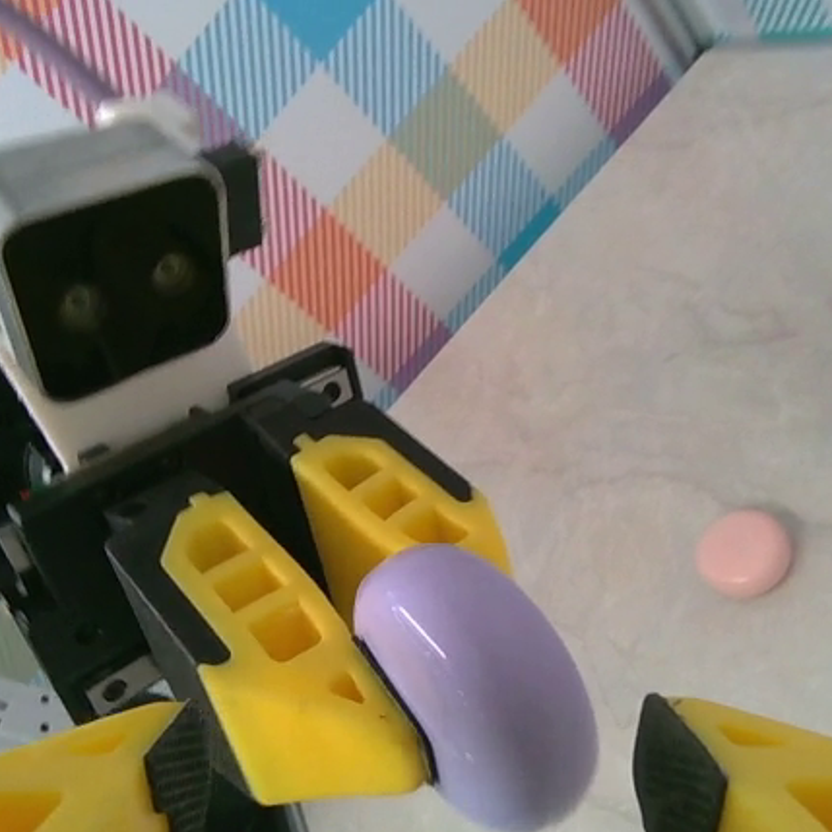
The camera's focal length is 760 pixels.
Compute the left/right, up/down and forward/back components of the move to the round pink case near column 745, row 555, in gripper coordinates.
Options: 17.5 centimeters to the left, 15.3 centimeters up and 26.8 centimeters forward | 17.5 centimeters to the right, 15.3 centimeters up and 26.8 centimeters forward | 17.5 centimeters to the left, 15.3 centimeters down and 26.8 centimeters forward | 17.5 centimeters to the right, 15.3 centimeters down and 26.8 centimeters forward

17.5 centimeters to the right, 15.3 centimeters down and 26.8 centimeters forward

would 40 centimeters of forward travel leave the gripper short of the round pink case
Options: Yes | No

No

